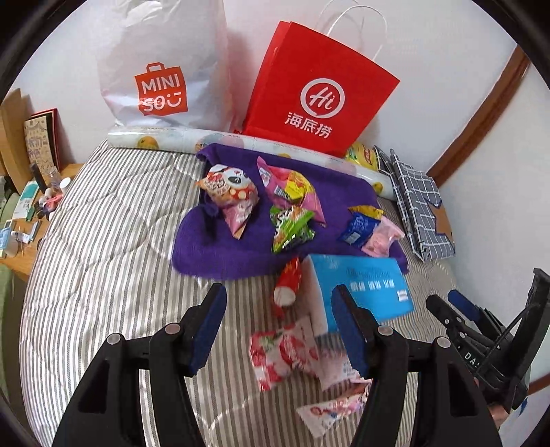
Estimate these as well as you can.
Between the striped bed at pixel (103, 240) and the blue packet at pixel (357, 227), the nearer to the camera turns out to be the striped bed.
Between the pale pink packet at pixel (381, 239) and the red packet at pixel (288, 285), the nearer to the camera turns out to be the red packet.
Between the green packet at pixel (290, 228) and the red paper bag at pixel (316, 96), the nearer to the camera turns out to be the green packet.
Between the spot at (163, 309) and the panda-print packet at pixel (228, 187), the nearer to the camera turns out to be the spot at (163, 309).
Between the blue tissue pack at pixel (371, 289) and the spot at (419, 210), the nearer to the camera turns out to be the blue tissue pack at pixel (371, 289).
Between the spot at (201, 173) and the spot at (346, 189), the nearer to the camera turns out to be the spot at (201, 173).
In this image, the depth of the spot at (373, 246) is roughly 0.34 metres.
